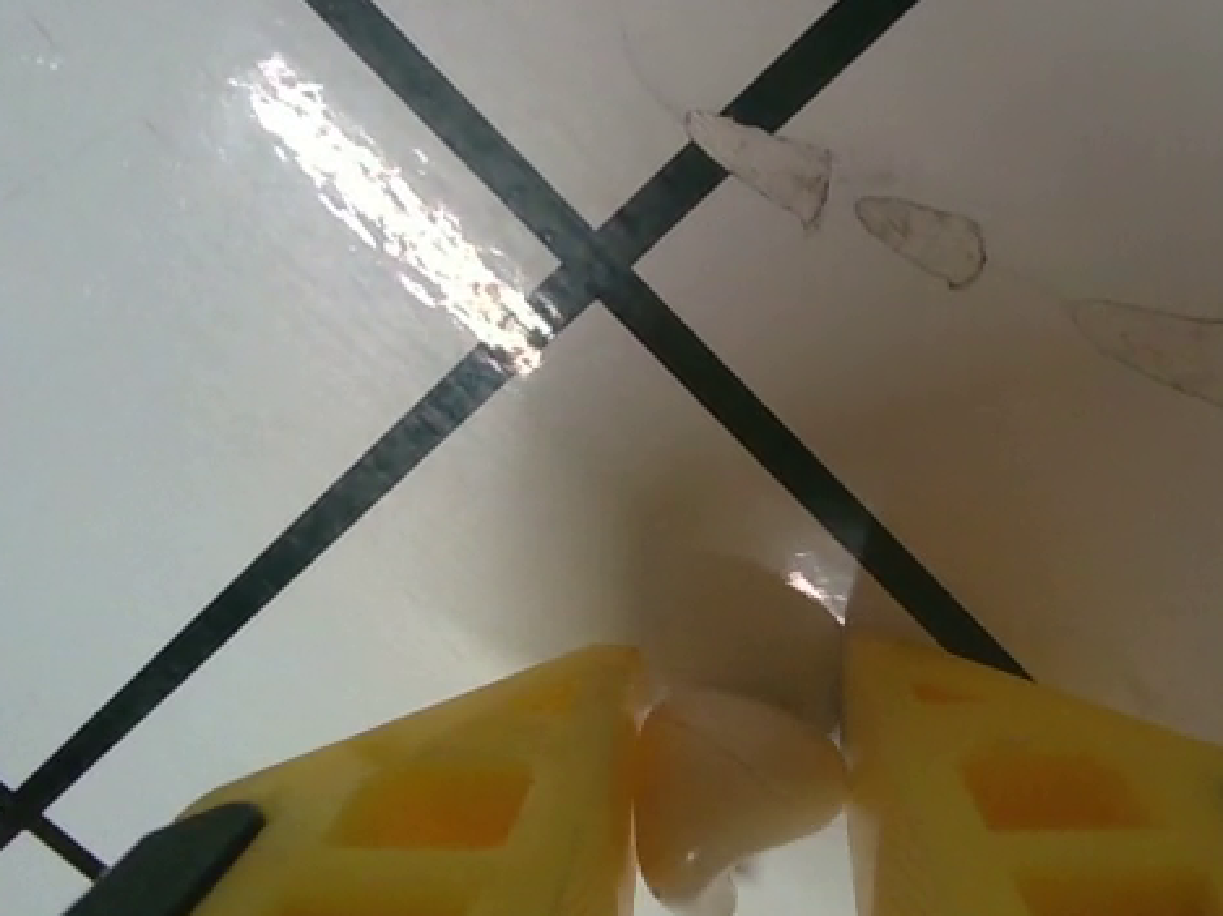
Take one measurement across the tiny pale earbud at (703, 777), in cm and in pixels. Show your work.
Real size ≈ 1.5 cm
Edges: (647, 720), (771, 847)
Size in pixels = √((771 − 647)² + (847 − 720)²) = 177 px
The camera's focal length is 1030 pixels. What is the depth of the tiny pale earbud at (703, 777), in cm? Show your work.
Distance = focal length × real size / size in pixels = 1030 × 1.5 / 177 = 8.7 cm
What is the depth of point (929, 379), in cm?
8.1
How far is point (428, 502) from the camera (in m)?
0.093
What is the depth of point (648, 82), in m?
0.077
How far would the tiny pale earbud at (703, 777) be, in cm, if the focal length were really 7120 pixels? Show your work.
Distance = focal length × real size / size in pixels = 7120 × 1.5 / 177 = 60.3 cm
